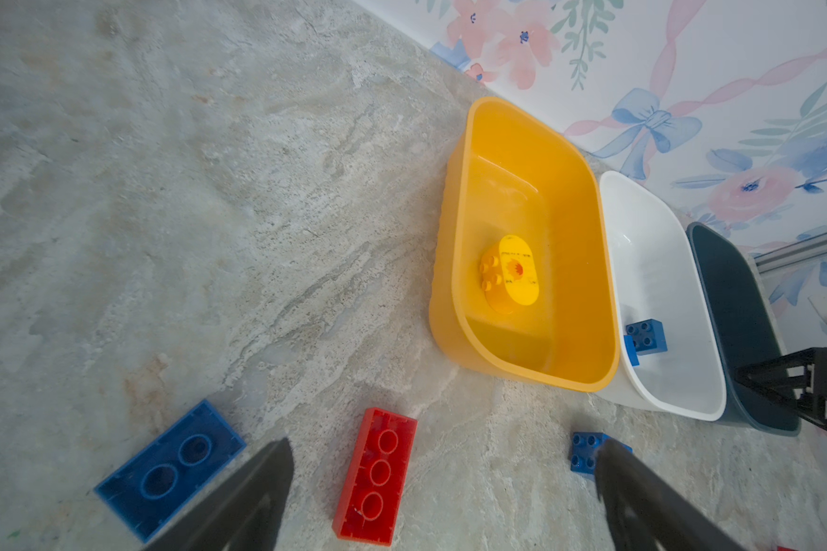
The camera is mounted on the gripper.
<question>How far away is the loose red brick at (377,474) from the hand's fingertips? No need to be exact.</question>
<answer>Around 12 cm, I'd say.</answer>
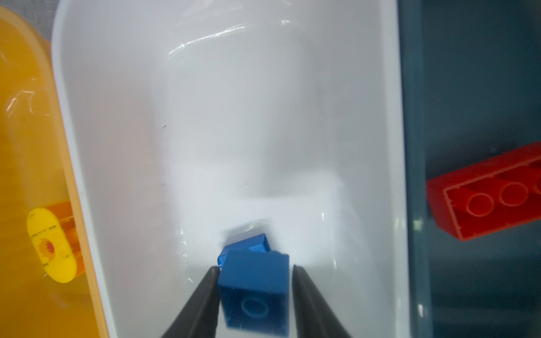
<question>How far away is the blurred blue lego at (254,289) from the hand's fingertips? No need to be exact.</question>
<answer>Around 2 cm, I'd say.</answer>
